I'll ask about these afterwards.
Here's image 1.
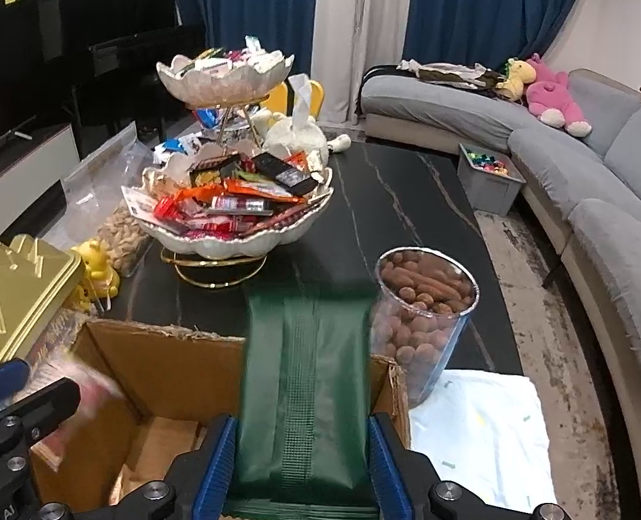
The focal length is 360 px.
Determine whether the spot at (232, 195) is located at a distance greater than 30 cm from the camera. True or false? true
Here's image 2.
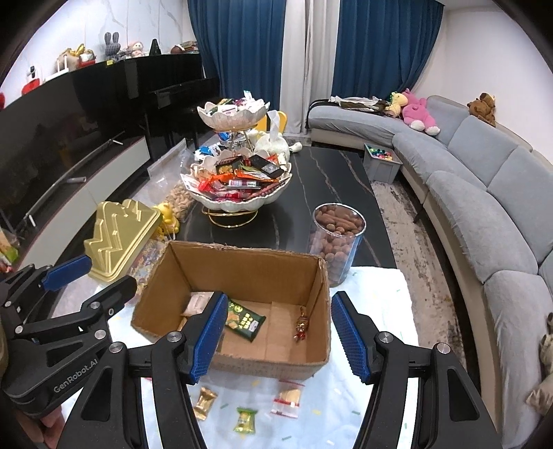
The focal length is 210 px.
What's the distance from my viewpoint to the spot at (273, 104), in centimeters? About 211.3 cm from the camera.
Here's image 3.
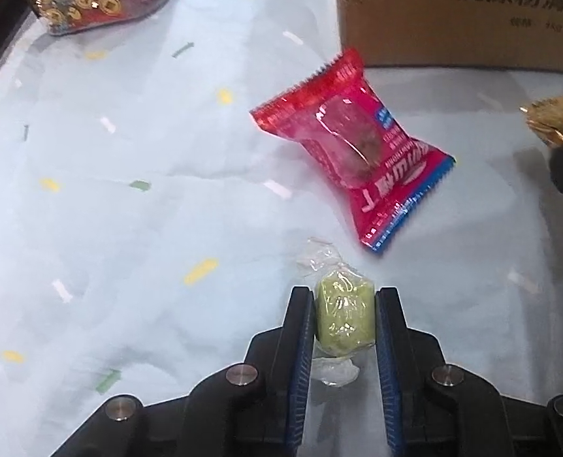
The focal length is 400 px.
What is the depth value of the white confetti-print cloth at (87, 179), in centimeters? Somewhere near 19.4 cm.
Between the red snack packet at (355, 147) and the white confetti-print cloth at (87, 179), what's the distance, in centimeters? Best guess: 13.9 cm.
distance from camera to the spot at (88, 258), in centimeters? Around 17.6 cm.
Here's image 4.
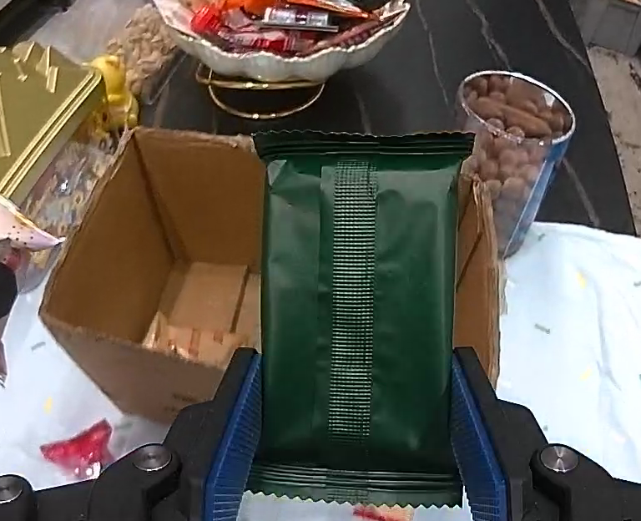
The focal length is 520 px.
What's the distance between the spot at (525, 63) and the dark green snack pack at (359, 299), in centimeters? Straight line: 66.1 cm.
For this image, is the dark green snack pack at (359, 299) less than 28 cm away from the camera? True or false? true
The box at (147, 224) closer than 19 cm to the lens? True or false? false
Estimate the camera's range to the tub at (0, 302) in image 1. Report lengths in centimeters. Close to 25.5 cm.
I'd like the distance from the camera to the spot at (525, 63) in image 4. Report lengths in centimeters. Close to 64.4 cm.
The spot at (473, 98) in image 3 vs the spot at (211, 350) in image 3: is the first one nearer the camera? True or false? false
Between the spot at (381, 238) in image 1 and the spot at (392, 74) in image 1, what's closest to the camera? The spot at (381, 238) in image 1 is closer to the camera.
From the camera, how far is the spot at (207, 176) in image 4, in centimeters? Somewhere near 33.9 cm.
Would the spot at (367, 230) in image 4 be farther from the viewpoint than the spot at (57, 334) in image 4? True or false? false
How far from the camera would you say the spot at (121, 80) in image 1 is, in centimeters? Estimated at 153.0 cm.
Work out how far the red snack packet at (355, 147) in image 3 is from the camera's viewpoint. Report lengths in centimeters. Its depth is about 14.8 cm.
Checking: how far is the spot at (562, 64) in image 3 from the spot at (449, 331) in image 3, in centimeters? Close to 16.3 cm.
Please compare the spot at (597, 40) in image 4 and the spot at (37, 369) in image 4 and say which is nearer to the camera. The spot at (37, 369) in image 4 is the nearer one.
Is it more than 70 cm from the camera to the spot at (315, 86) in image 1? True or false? true
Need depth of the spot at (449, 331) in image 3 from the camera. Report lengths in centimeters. It's 14.0 cm away.
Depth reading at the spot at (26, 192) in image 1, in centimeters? 107.7 cm, roughly.
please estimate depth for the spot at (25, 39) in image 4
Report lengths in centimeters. 139.9 cm.
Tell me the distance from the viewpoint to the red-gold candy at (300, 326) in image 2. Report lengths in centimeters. Around 33.5 cm.
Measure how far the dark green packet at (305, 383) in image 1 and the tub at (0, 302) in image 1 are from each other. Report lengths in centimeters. It's about 34.3 cm.
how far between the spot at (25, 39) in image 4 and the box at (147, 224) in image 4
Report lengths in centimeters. Best guess: 151.6 cm.
